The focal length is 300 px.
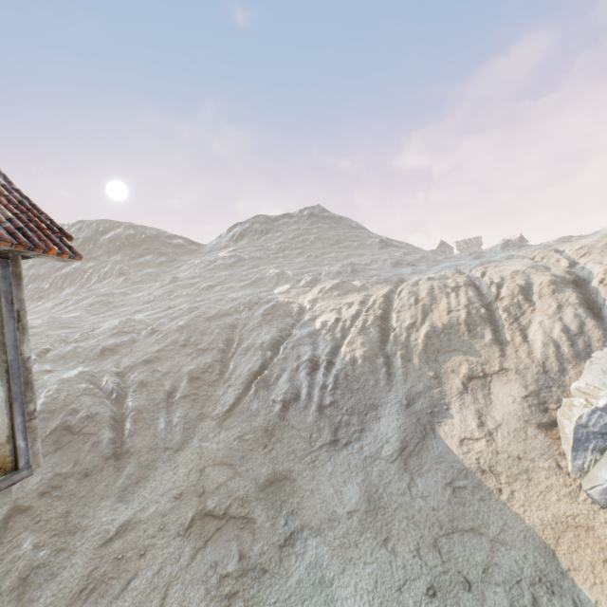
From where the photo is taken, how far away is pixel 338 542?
13.5 meters

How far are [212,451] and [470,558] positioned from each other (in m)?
14.7

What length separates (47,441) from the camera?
20422 mm

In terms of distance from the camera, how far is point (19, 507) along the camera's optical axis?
16.5 metres

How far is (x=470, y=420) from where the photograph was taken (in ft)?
59.8

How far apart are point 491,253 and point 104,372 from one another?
2528 inches

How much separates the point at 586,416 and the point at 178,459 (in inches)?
907

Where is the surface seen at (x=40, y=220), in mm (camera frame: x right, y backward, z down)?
(-4126, -4758, -1301)

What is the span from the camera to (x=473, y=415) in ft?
60.1

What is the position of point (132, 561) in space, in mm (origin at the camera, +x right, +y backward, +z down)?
(-7778, -13789, 11699)

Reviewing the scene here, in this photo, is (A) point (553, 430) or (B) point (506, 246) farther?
(B) point (506, 246)

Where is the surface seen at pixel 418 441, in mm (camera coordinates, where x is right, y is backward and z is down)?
(6734, -17734, 8064)

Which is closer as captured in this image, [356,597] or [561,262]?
[356,597]

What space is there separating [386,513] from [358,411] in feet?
24.1

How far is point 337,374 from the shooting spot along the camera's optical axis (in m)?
24.5

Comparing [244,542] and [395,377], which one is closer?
[244,542]

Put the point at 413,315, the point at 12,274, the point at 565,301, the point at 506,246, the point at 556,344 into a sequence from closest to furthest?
the point at 12,274, the point at 556,344, the point at 565,301, the point at 413,315, the point at 506,246

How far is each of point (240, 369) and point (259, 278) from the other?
113 ft

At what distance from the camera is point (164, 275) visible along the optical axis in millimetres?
78750

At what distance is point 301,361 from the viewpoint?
27359 mm

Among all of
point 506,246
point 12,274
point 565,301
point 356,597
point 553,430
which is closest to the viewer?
point 12,274

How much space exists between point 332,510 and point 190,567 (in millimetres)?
6719

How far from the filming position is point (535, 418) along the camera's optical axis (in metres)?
16.7
